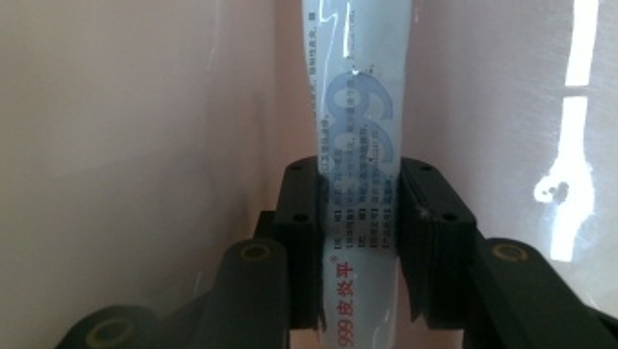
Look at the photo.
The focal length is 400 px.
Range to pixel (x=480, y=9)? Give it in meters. roughly 0.104 meters
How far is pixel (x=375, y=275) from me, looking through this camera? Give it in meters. roughly 0.101 meters
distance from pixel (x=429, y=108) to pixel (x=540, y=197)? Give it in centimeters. roughly 4.1 centimeters
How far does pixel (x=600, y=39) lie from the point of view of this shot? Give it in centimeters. roughly 9.6 centimeters
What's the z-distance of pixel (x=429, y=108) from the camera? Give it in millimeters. roughly 115 millimeters
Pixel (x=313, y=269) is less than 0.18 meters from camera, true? yes
